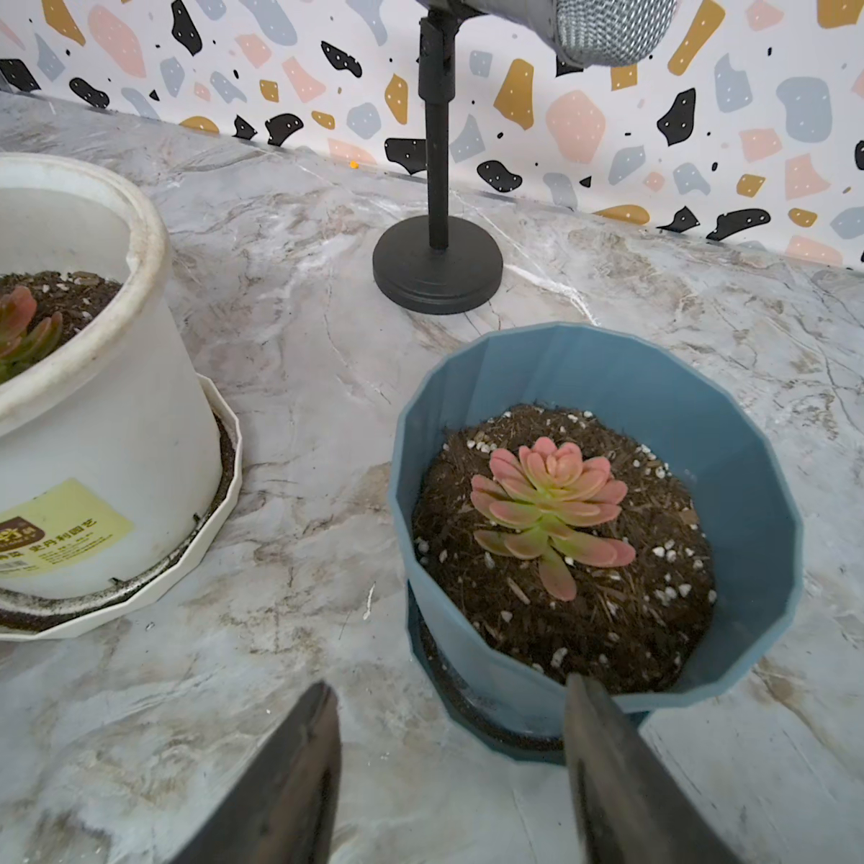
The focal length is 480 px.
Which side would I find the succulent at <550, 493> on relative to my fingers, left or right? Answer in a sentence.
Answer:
To grasp the succulent at <550, 493>, the jaws have to slide right.
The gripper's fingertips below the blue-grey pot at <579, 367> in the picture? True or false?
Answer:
True.
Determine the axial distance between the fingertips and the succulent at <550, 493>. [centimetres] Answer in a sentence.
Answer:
Along the gripper's pointing direction, the succulent at <550, 493> lies ahead of the fingertips by 9.6 centimetres.
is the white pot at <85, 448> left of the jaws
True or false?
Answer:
true
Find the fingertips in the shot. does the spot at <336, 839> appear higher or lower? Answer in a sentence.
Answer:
The spot at <336, 839> is lower in the shot.
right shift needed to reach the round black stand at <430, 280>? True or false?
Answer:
false
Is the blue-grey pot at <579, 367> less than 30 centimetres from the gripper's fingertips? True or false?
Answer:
true
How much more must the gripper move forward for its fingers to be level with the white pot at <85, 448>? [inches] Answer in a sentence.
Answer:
Along where the gripper points, the separation between its tips and the white pot at <85, 448> is 3.9 inches.
